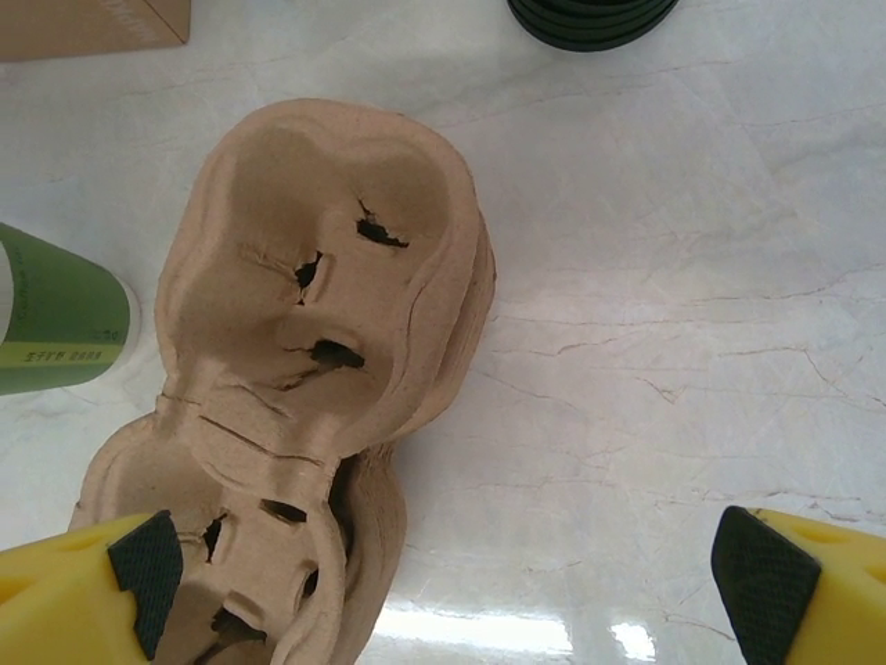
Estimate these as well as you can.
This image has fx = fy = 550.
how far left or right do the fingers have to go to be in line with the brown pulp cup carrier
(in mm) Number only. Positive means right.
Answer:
-45
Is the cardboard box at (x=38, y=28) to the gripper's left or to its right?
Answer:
left
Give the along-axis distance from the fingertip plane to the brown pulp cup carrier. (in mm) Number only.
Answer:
125
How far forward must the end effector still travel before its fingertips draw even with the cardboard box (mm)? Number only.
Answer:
260
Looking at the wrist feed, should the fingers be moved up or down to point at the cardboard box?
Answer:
up
